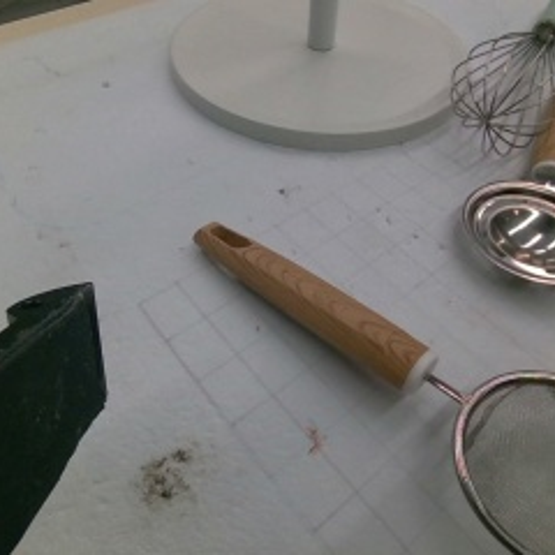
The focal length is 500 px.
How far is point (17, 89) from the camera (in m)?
0.324
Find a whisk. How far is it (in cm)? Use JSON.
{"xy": [509, 75], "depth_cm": 36.3}
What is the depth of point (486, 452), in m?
0.189
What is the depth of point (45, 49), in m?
0.356
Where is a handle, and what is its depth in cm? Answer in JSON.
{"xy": [368, 338], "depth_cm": 19.0}
